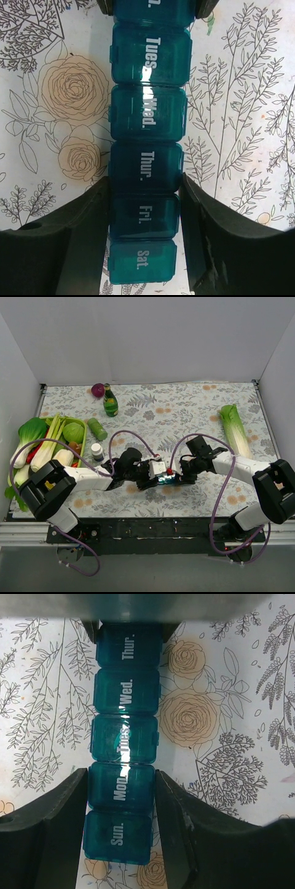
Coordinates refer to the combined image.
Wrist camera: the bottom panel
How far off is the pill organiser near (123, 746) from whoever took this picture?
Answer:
roughly 0.143 m
